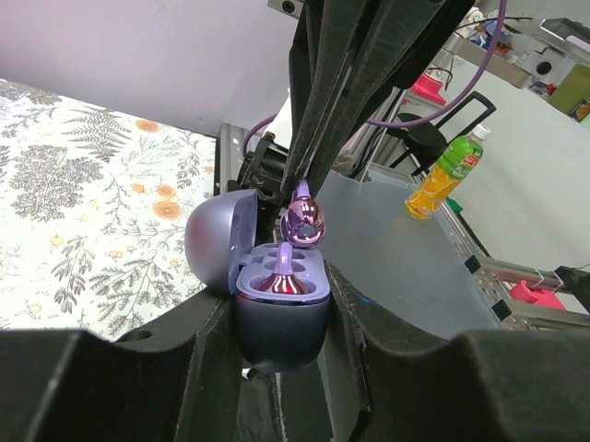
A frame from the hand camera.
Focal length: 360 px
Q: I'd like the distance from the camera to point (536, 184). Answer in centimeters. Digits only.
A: 208
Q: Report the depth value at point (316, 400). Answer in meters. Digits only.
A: 0.39
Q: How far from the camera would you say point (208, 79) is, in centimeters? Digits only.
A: 67
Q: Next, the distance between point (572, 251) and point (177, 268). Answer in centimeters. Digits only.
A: 218
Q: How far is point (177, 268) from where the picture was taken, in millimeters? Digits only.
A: 442
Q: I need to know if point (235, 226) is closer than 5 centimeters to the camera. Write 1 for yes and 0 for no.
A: 0
